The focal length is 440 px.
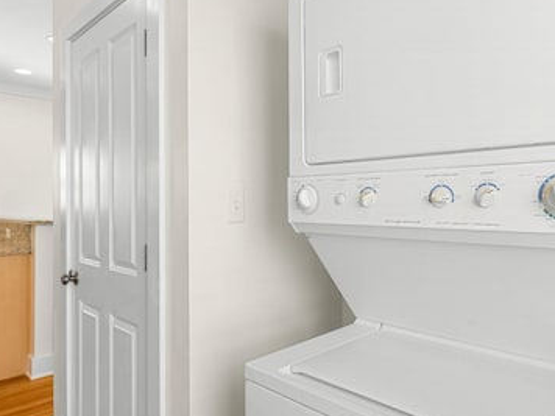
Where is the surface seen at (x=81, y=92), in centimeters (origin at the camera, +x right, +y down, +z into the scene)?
(-92, -54, 216)

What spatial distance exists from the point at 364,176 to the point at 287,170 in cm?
67

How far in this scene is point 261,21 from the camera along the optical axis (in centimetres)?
159

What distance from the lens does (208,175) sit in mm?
1444

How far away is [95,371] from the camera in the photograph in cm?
201

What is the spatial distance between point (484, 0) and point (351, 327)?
3.15 feet

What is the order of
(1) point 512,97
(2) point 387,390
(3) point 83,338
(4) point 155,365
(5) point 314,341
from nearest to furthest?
(1) point 512,97
(2) point 387,390
(5) point 314,341
(4) point 155,365
(3) point 83,338

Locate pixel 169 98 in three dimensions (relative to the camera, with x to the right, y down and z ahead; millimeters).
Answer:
(-354, -362, 1497)

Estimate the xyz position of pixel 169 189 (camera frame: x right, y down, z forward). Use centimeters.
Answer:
(-35, -6, 150)

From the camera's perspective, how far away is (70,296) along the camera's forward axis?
225 centimetres

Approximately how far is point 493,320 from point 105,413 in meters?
1.66

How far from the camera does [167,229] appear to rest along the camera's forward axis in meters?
1.50

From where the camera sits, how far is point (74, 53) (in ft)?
7.32

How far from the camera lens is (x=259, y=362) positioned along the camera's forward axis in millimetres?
1144

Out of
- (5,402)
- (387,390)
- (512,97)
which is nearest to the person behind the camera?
(512,97)

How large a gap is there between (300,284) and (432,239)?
85 cm

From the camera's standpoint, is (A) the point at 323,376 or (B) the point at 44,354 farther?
(B) the point at 44,354

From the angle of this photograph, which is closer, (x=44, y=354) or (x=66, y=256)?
(x=66, y=256)

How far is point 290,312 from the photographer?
66.1 inches

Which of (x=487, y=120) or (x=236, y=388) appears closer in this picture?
(x=487, y=120)

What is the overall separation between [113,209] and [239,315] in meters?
0.75

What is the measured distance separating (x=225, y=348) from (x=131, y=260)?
0.53 m

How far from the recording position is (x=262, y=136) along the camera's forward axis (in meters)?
1.61
